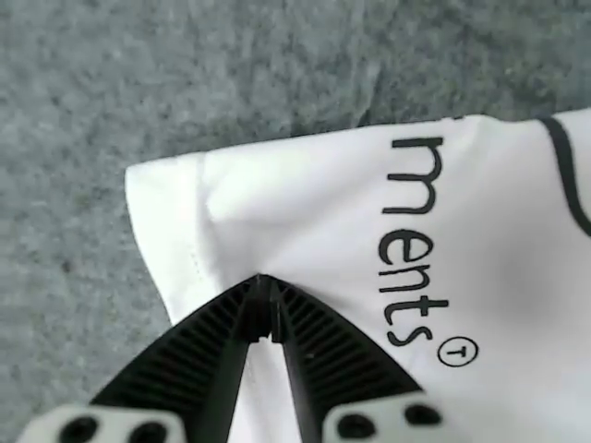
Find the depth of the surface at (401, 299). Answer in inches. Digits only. 4.8
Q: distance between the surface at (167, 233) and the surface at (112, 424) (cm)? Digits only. 5.2
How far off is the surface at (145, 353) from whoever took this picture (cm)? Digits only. 9.2
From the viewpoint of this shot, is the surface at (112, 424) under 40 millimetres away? No
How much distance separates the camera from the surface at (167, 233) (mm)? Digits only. 114
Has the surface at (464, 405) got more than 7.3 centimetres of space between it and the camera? Yes
